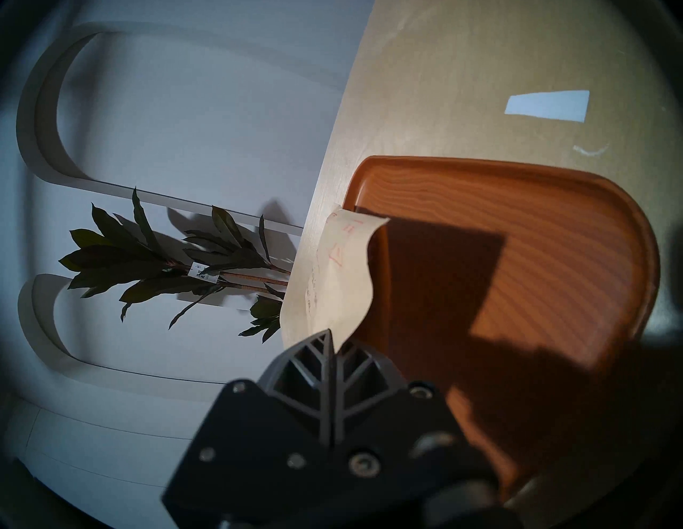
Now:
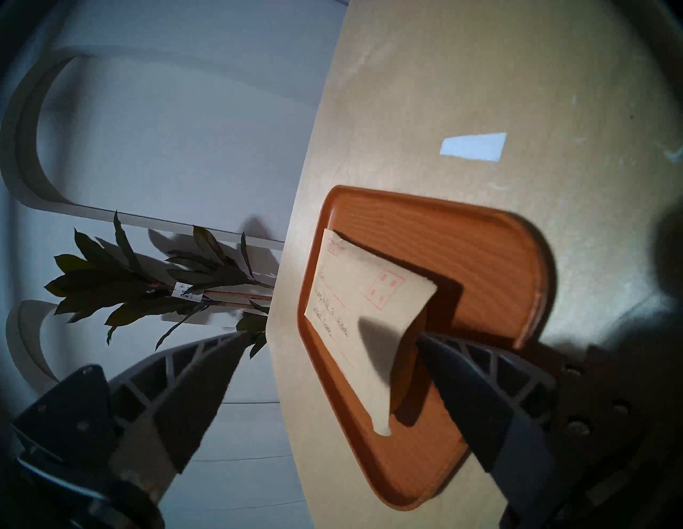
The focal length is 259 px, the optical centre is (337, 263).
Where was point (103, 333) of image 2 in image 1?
[117, 309]
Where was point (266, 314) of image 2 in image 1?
[281, 299]
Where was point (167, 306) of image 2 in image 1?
[183, 286]
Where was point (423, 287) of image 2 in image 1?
moved
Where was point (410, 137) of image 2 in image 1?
[464, 97]
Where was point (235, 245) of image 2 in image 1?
[253, 229]
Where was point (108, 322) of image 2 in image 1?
[122, 299]
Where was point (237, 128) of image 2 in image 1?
[260, 109]
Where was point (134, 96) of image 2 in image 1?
[157, 74]
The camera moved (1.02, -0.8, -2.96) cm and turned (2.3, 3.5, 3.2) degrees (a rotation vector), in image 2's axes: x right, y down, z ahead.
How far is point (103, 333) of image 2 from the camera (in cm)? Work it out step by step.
Match in image 1: (117, 309)
Lens distortion: too large to triangulate
Estimated depth ≈ 131.4 cm
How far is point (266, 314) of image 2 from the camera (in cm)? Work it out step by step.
Match in image 1: (281, 299)
Lens distortion: small
Corrected for the turn = (281, 299) rotated by (-2.3, -3.5, -3.2) degrees = (266, 314)
Shift in x = 266 - 266 = 0 px, too small to triangulate
Estimated depth ≈ 131.4 cm
